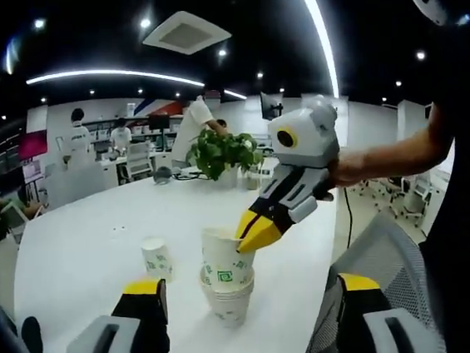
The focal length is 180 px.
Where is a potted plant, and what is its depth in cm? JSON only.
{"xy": [218, 156], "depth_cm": 77.9}
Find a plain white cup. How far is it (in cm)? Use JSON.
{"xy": [159, 265], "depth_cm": 28.3}
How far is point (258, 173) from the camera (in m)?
0.904
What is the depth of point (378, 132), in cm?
406.9
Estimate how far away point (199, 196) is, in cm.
78.3
